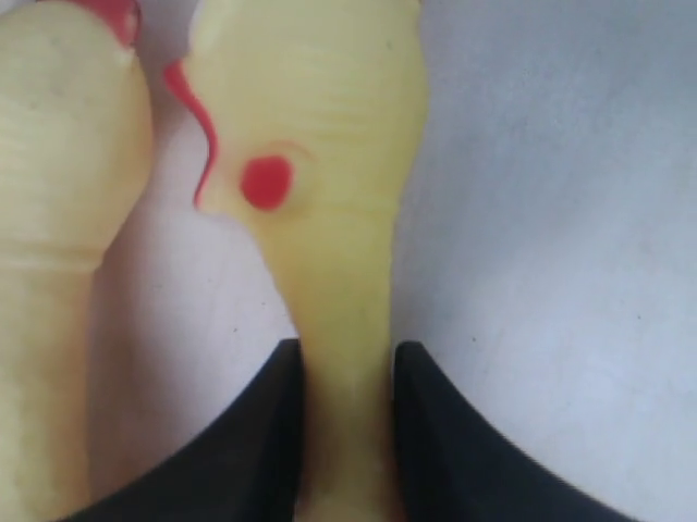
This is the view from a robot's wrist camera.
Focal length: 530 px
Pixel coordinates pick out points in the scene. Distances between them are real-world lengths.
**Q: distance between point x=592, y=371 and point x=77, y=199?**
Roughly 123 millimeters.

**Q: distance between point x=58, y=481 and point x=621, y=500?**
Roughly 129 millimeters.

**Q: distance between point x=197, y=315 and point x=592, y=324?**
Roughly 99 millimeters.

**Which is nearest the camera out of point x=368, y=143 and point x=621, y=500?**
Point x=368, y=143.

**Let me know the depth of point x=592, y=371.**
Roughly 132 millimeters.

